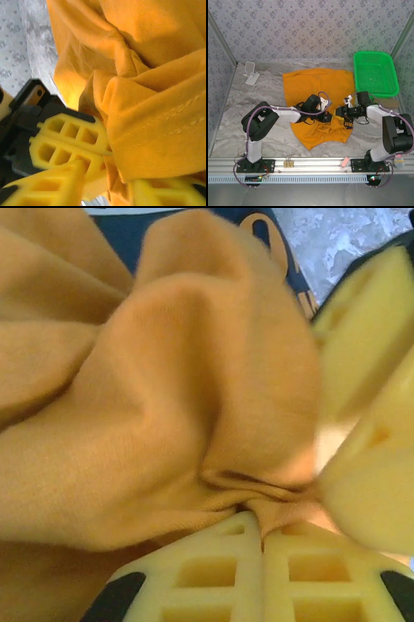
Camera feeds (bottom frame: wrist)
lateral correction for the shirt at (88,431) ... left
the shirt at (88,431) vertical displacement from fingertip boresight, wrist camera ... 3.4 centimeters up
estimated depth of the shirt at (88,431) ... 7.3 centimeters
